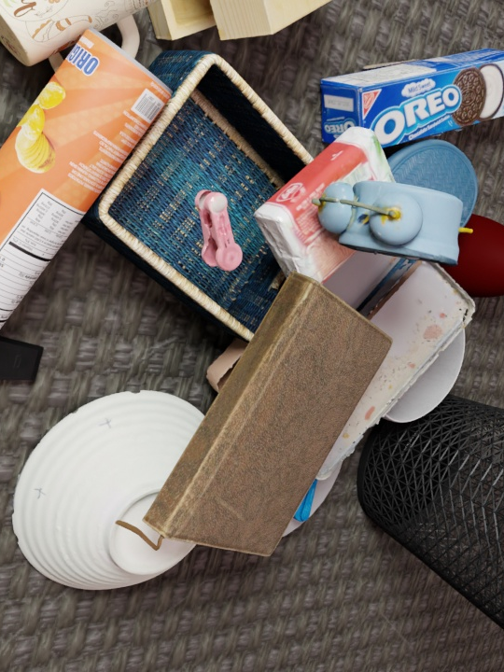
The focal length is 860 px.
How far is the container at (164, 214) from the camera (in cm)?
65.2
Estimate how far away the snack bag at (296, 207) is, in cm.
65.9
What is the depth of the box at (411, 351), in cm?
74.6
